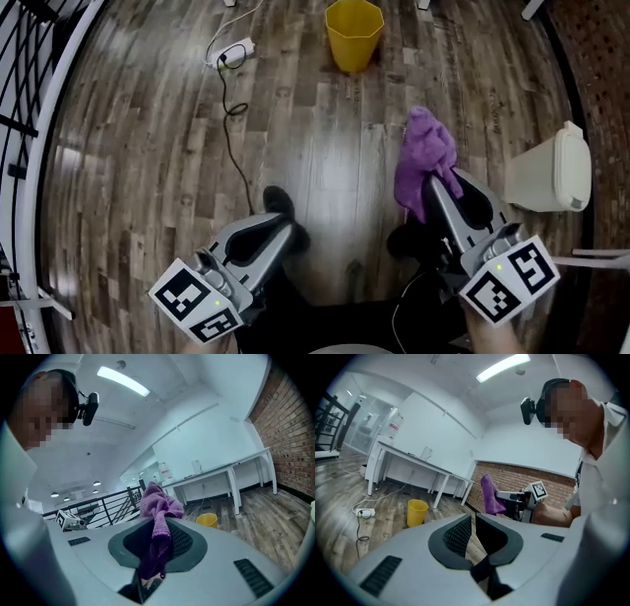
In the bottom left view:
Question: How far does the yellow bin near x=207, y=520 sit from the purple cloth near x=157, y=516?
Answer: Looks like 96.3cm.

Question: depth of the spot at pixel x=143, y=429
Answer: It's about 246.0cm away.

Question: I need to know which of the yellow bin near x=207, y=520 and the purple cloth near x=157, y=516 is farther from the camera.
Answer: The yellow bin sits farther back.

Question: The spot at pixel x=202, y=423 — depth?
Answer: Roughly 137.3cm from the viewpoint.

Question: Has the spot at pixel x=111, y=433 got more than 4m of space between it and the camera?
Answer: Nope.

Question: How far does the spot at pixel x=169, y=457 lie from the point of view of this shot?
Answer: Its depth is about 209.1cm.

